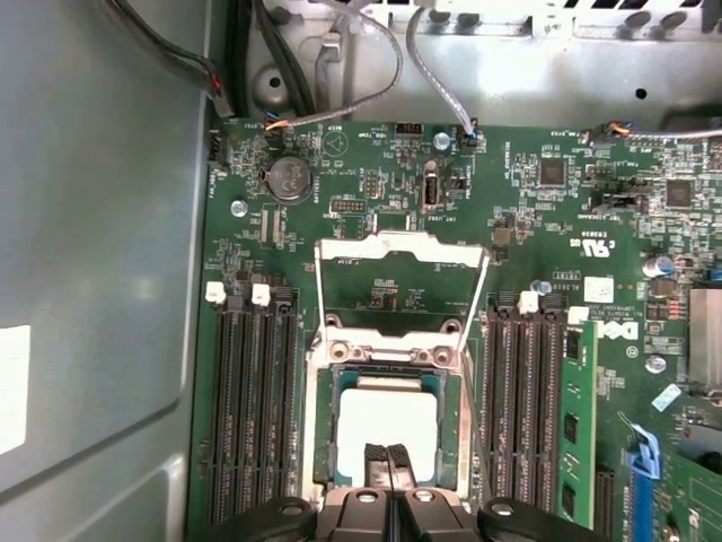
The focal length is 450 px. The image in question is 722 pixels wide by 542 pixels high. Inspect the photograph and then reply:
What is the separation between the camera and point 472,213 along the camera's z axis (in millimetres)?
208

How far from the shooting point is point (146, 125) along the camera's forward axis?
161 mm

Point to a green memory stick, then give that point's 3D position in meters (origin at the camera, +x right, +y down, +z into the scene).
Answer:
(575, 395), at (0.088, 0.049, 0.183)

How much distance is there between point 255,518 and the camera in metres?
0.093

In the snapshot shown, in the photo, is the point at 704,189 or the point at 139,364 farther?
the point at 704,189

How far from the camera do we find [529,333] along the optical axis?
199mm

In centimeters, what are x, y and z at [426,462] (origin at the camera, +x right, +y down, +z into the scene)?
(2.9, 8.1, 19.4)

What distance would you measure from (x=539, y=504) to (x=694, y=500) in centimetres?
5.7

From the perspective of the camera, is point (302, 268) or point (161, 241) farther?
point (302, 268)

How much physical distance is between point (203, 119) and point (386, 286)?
0.116 meters

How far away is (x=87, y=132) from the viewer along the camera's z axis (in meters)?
0.129

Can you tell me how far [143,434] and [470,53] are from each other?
23.0 cm

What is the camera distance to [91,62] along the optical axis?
129 mm

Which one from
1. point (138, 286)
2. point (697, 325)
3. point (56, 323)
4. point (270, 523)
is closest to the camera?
point (270, 523)

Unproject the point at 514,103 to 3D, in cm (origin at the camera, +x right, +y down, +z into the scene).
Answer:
(7.8, -8.8, 22.4)

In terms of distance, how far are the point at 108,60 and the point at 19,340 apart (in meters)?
0.088

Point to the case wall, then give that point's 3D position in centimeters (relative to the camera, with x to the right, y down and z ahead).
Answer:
(103, 250), at (-8.2, -0.8, 14.0)

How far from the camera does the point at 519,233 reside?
20.6 centimetres

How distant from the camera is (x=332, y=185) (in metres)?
0.211

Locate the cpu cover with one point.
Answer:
[401, 252]
